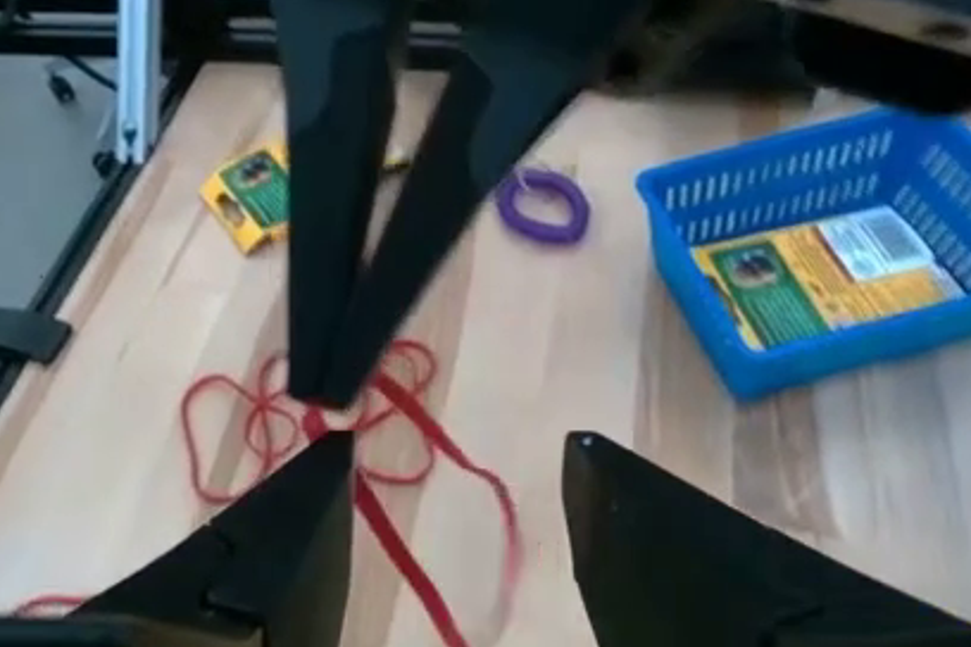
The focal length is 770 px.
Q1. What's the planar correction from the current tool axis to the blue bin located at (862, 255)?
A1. right 22.0 cm; down 4.1 cm

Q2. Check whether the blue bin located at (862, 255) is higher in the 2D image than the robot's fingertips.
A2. yes

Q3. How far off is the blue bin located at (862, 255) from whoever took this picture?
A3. 37.1 cm

